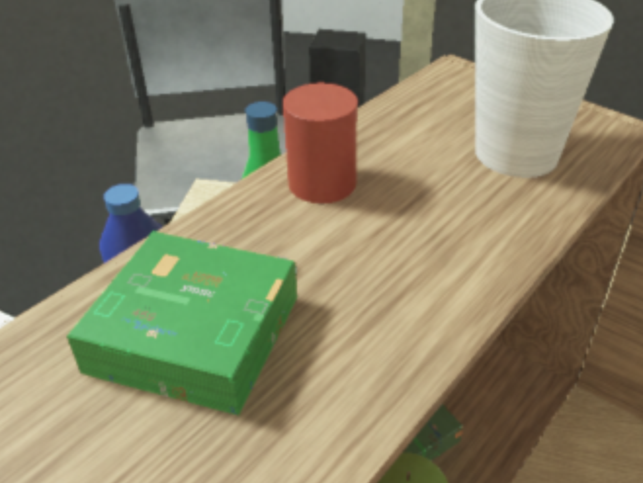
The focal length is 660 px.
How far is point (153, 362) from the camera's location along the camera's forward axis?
0.966 feet

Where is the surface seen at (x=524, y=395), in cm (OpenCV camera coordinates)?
(20.2, 15.1, 65.3)

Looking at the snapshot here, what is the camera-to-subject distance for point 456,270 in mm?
364

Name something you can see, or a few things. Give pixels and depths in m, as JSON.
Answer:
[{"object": "box", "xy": [188, 321], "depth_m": 0.306}, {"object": "cylinder", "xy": [321, 141], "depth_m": 0.380}, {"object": "cup", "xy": [532, 73], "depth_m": 0.367}]

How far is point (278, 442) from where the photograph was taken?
0.954 feet

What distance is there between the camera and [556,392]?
65.5 cm

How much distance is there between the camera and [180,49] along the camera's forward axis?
178.2 centimetres

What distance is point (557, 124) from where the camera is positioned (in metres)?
0.396

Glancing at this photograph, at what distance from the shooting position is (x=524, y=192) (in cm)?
41.4

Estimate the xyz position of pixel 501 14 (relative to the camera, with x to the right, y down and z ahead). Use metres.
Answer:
(0.118, -0.148, 0.412)

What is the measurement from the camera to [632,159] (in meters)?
0.439
